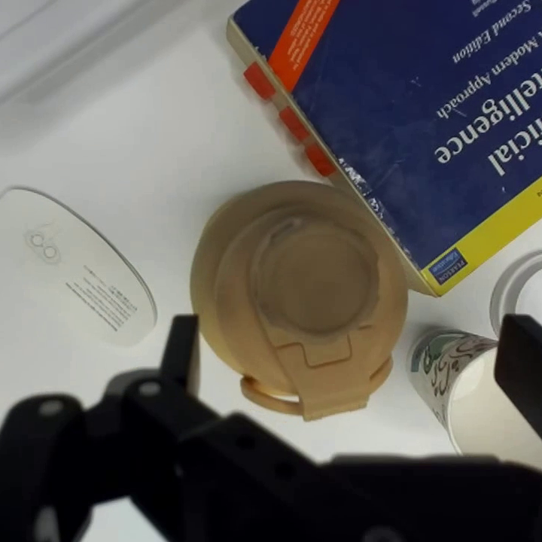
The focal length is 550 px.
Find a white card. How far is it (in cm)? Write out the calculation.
Location: (69, 266)
Endpoints: (40, 302), (101, 235)
Apparent size = sqrt((101 - 40)**2 + (302 - 235)**2) = 91 px
Physical size ~ 7.0 cm
Distance = focal length * physical size / apparent size = 550 * 7.0 / 91 = 42.3 cm
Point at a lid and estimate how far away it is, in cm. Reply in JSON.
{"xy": [541, 287], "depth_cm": 42.6}
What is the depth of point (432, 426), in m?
0.45
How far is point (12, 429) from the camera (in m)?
0.10
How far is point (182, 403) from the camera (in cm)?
11.1
